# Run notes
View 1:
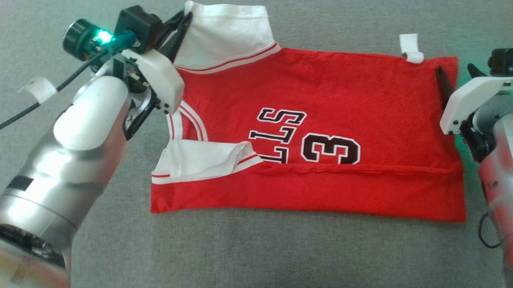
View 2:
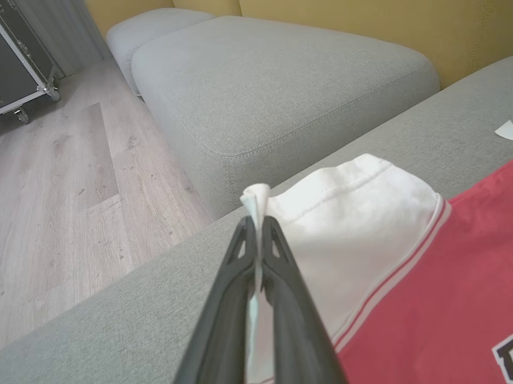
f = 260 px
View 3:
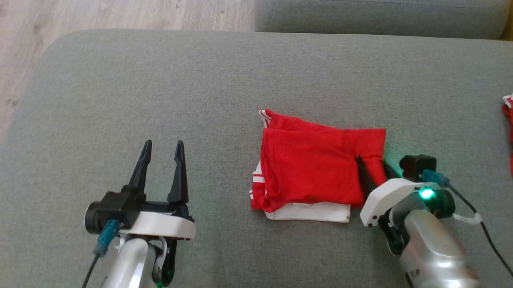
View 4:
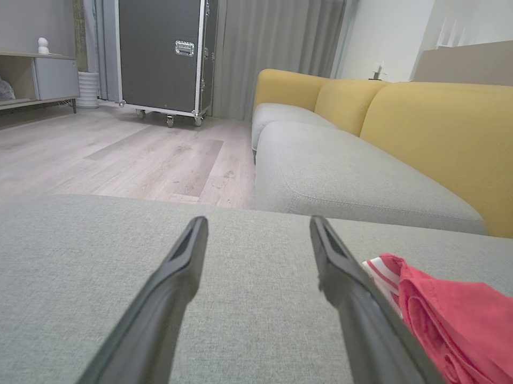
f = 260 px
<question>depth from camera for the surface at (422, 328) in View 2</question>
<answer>Its depth is about 0.161 metres.</answer>
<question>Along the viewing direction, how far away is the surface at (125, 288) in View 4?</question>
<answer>Estimated at 0.224 metres.</answer>
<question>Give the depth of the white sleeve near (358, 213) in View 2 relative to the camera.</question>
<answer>It's roughly 0.131 metres from the lens.</answer>
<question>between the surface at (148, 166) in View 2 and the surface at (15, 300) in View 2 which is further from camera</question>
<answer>Probably the surface at (148, 166) in View 2.</answer>
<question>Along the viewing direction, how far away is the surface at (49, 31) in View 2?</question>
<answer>Its depth is about 2.495 metres.</answer>
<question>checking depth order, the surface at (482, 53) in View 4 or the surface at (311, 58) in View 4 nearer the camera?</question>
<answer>The nearer one is the surface at (482, 53) in View 4.</answer>
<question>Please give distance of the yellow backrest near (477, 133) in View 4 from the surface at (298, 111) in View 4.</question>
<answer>About 1.601 metres apart.</answer>
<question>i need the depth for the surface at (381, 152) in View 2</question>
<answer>0.315 metres or so.</answer>
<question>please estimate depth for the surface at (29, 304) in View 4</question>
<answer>I'd say 0.197 metres.</answer>
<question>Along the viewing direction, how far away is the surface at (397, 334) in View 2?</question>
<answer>Roughly 0.162 metres from the viewpoint.</answer>
